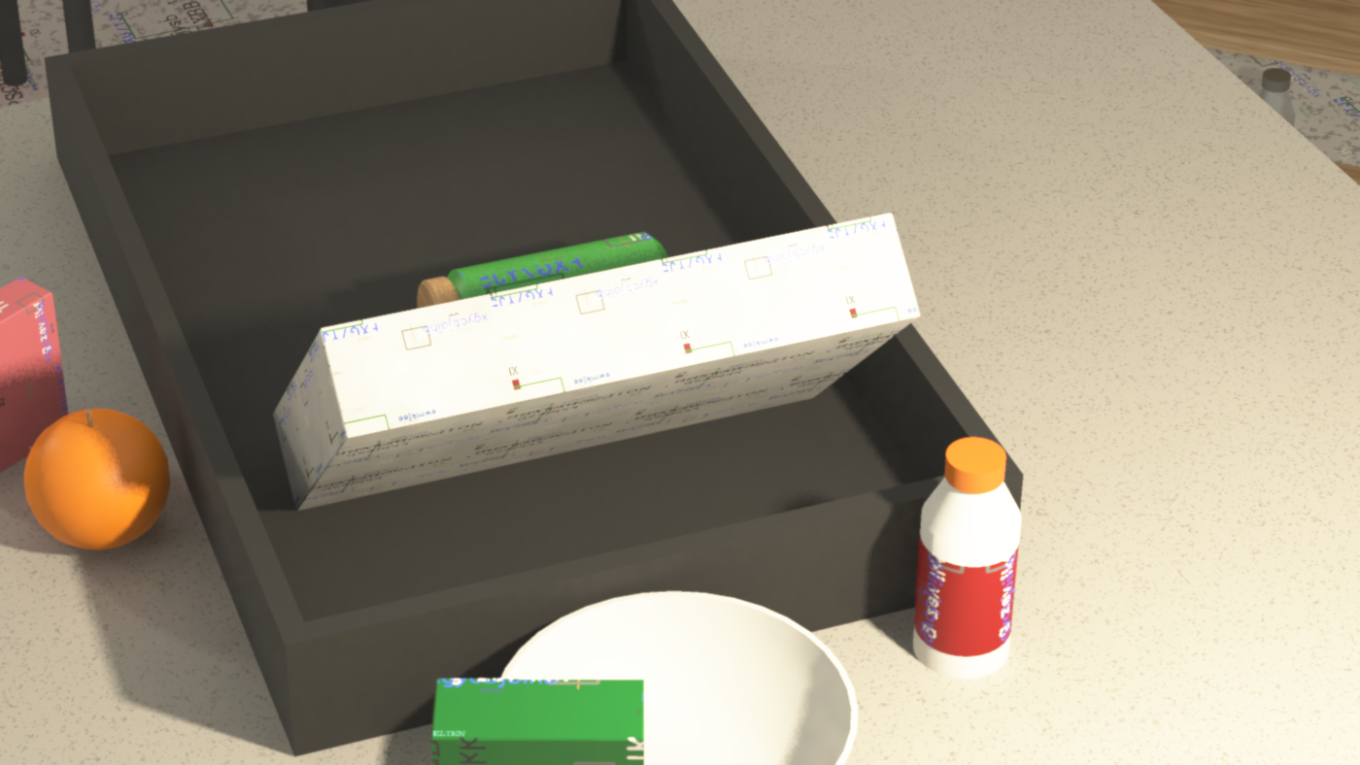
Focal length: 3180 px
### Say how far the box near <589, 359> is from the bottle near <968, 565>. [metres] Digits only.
0.22

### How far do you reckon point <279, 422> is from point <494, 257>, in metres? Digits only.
0.25

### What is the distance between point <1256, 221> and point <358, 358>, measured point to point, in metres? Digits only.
0.68

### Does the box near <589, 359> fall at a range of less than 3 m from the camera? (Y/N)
Y

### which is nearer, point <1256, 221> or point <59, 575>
point <59, 575>

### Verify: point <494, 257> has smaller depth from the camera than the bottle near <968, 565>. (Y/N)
N

